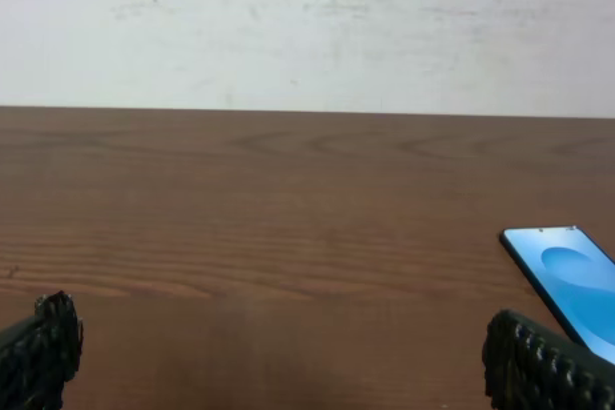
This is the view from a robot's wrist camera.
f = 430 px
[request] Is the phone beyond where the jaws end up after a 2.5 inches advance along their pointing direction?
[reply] Yes
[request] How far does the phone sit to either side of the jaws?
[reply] Right: 9.1 inches
